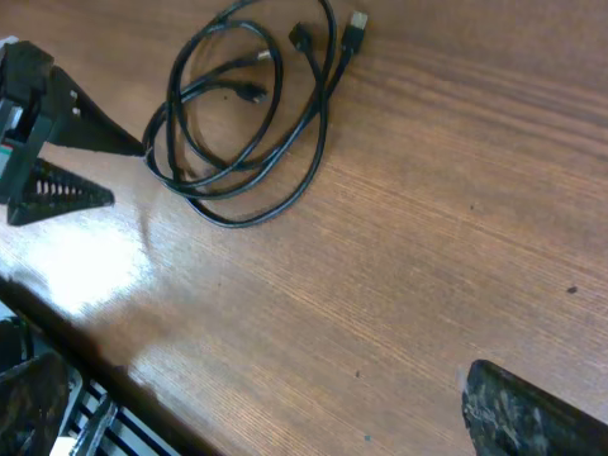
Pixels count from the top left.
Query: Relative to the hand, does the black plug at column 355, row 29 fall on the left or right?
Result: Relative to the end effector, the black plug at column 355, row 29 falls on the right.
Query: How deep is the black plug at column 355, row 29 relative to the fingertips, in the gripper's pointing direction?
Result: Projected onto the approach axis, the distance from the fingertips to the black plug at column 355, row 29 comes to 28.7 cm.
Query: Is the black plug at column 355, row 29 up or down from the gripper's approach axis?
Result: In the gripper's frame, pointing straight at the black plug at column 355, row 29 requires the gripper to move up.
